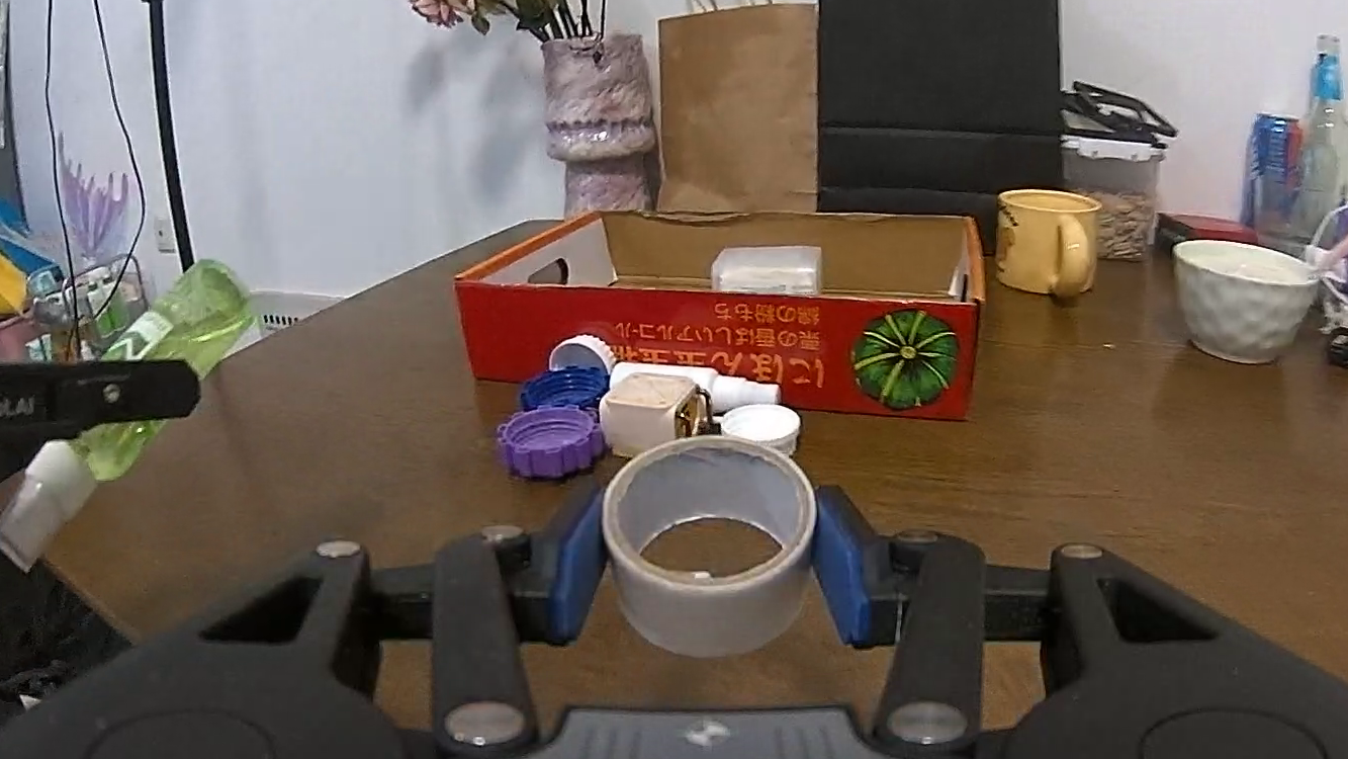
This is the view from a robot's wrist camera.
Input: ok so the yellow mug at 1048,231 and the purple lid at 553,441, which one is further away from the camera in this shot
Use a full sentence.
Output: Comparing the yellow mug at 1048,231 with the purple lid at 553,441, the object at greater depth is the yellow mug.
Input: Width of the purple lid at 553,441 greater than 2 centimeters? Write 1 for yes and 0 for no.
Output: 1
